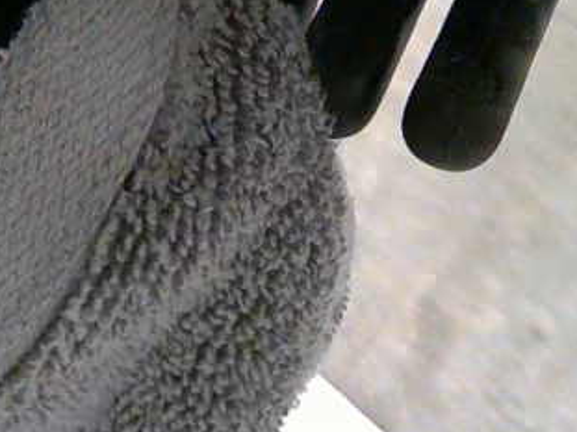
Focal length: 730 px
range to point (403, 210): 66.7 cm
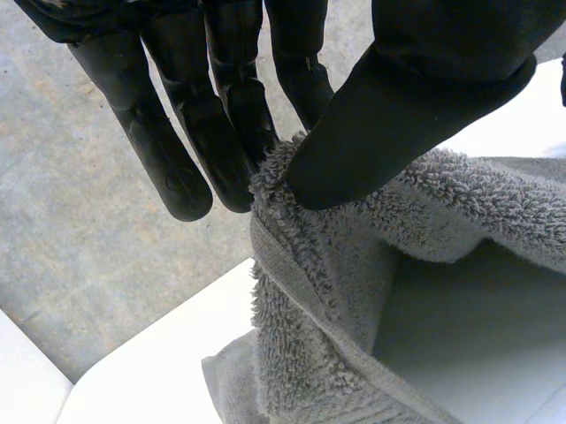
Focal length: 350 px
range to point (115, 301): 64.0 cm
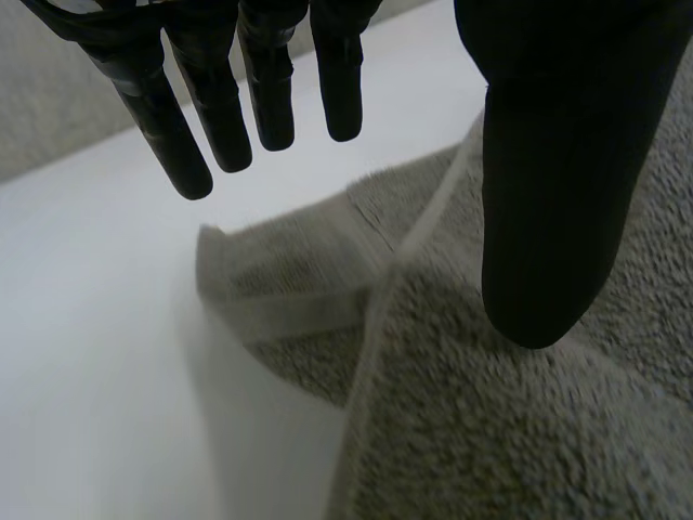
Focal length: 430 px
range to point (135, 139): 51.7 cm
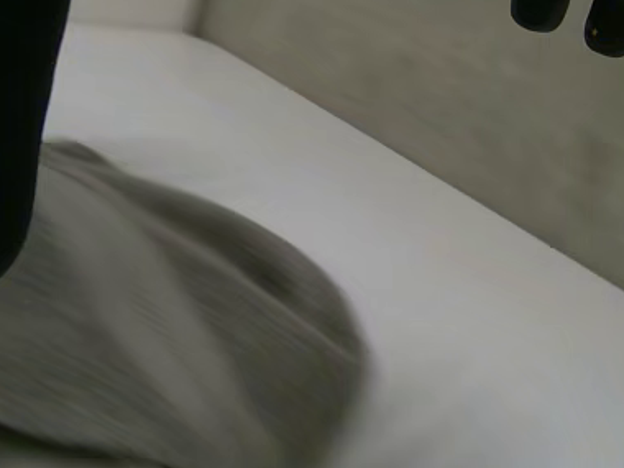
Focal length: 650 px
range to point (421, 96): 74.2 cm
